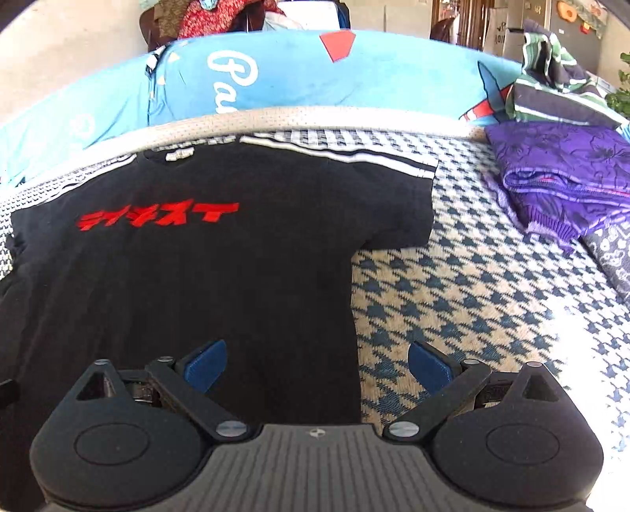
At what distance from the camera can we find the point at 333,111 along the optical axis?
409 millimetres

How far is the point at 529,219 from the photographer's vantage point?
0.239 metres

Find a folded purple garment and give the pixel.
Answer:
(563, 173)

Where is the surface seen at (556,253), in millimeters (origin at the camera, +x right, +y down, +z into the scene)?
(250, -21, 231)

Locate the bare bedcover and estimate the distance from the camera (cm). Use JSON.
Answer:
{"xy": [472, 299], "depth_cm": 20.1}

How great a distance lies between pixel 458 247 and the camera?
0.790ft

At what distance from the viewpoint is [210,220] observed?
262 millimetres

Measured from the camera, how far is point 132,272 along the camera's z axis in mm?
221

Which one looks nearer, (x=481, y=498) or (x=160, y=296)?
(x=481, y=498)

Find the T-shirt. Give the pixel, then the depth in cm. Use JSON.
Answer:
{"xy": [196, 284], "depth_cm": 21.2}

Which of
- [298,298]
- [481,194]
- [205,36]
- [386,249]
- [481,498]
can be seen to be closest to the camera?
[481,498]

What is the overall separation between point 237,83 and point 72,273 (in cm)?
37.1

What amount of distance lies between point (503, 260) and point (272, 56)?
438mm

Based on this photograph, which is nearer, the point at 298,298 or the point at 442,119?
the point at 298,298

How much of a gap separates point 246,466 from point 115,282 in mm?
236

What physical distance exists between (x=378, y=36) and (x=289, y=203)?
0.367 meters

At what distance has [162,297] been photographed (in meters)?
0.203

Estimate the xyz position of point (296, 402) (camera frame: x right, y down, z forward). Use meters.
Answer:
(-0.011, 0.071, 0.150)

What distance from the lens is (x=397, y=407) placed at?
5.90 inches

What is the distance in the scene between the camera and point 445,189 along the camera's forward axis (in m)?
0.302
